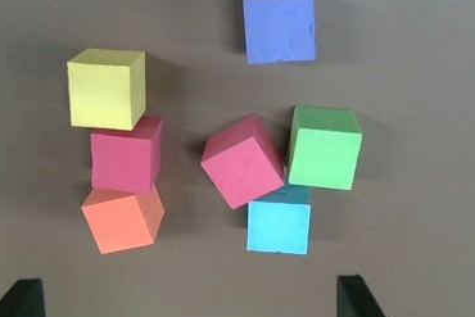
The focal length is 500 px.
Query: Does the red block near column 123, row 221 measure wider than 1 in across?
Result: Yes.
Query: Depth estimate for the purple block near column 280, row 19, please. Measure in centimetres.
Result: 42.4 cm.
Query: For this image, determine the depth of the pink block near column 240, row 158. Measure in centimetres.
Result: 47.1 cm.
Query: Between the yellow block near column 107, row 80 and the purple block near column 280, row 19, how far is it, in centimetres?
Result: 16.5 cm.
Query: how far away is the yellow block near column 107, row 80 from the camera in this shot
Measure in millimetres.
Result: 454 mm.
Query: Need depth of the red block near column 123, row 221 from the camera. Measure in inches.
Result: 19.8 in.
